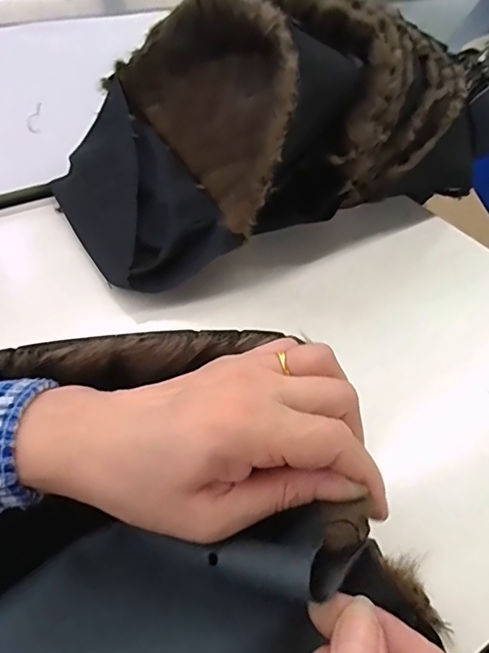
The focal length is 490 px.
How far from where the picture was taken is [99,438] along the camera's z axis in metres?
0.200

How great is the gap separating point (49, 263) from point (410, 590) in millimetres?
460

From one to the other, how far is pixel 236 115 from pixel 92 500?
40.8 centimetres

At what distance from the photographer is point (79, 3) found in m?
0.757

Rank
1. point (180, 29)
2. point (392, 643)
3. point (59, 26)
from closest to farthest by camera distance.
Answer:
point (392, 643)
point (180, 29)
point (59, 26)

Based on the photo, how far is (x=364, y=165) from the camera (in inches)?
16.56

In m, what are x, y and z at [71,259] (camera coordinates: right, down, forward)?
(-0.183, -0.071, 0.522)

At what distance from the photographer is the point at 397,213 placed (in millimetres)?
501

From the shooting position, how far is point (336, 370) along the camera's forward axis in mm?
223

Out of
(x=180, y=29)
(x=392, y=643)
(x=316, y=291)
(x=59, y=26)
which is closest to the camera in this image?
(x=392, y=643)

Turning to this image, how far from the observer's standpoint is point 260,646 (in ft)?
0.644

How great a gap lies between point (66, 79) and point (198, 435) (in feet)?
2.580

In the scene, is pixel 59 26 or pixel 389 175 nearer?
pixel 389 175

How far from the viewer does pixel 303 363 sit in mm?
223

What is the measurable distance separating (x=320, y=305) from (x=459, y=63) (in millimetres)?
755

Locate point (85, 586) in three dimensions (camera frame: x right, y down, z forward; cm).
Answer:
(-6.9, 11.3, 21.2)

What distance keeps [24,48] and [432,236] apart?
0.644m

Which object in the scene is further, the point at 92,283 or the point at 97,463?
the point at 92,283

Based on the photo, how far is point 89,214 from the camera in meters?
0.441

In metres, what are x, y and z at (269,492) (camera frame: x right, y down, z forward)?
(0.010, 0.068, 0.199)

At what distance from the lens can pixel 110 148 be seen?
0.519 m

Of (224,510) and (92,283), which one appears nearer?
(224,510)

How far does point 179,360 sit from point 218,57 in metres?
0.435
